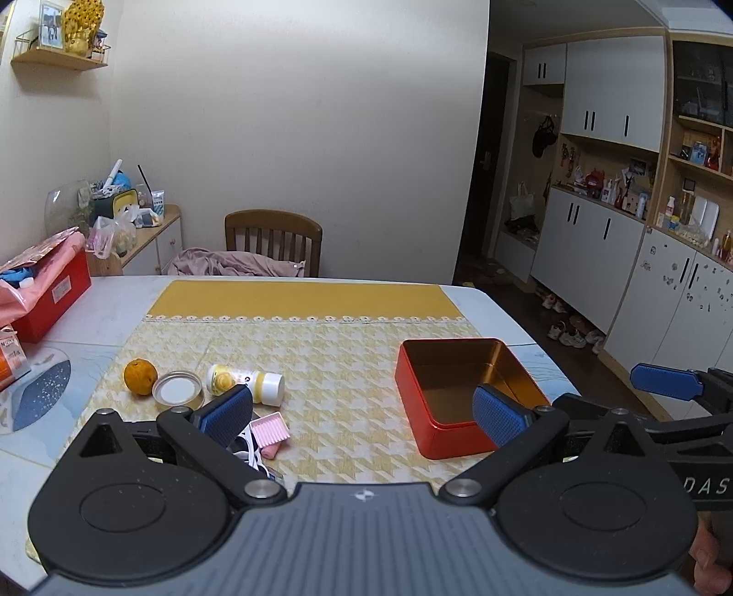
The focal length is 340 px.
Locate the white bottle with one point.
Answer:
(247, 379)

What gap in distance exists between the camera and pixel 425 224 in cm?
154.3

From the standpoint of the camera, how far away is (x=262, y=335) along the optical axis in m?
0.607

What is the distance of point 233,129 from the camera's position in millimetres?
1186

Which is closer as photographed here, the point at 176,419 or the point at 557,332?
the point at 176,419

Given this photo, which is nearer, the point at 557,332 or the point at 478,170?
the point at 557,332

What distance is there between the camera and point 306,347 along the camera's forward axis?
23.25 inches

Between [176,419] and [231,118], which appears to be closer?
[176,419]

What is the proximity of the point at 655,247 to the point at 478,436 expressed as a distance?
78.27 inches

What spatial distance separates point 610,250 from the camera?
1843mm

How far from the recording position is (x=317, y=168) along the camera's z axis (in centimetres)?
133.5

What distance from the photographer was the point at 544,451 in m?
0.073

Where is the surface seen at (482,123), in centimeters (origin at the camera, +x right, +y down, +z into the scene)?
(113.1, -174.1, 281.5)

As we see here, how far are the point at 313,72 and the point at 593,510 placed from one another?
148.3 cm

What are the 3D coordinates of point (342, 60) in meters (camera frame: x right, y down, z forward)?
(-0.086, -0.991, 1.135)

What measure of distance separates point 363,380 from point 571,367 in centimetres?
188.4

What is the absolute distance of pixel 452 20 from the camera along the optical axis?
42.82 inches

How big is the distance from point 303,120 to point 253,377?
1.155m
